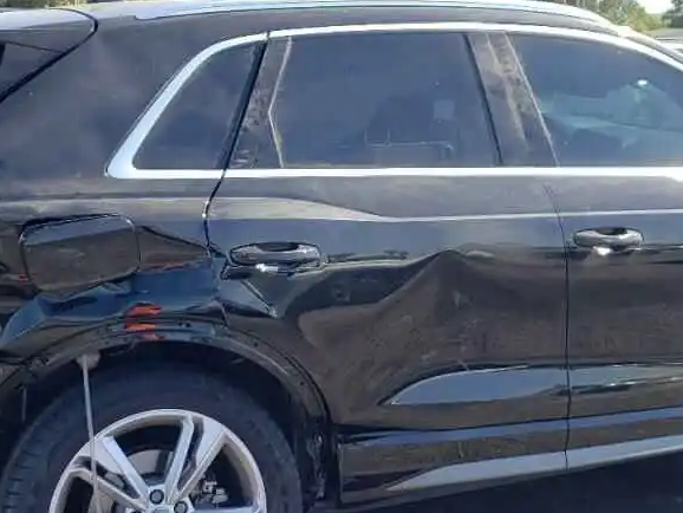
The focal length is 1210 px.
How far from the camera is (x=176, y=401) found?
3301 mm

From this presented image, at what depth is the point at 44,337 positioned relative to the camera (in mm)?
3164

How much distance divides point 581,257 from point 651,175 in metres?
0.46

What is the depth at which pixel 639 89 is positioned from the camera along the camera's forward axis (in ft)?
13.9

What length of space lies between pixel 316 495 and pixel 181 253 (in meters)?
0.88

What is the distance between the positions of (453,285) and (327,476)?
2.24 feet

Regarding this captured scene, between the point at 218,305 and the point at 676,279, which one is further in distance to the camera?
the point at 676,279

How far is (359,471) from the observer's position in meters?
3.59

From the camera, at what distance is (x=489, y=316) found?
12.1ft

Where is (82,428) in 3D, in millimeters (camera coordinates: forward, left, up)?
(3214, 685, -453)

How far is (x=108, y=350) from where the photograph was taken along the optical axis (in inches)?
128

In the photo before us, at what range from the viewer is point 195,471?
11.0ft

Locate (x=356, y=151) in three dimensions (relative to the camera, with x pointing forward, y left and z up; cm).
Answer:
(364, -4, 32)

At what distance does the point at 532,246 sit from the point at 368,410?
725 millimetres

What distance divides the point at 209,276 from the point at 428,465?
3.00 feet

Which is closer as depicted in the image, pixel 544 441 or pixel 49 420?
pixel 49 420

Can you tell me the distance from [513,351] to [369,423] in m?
0.52

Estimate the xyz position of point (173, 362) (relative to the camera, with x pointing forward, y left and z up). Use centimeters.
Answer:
(339, 47, -29)

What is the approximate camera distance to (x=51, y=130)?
3.29 metres

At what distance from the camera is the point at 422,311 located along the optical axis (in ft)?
11.8
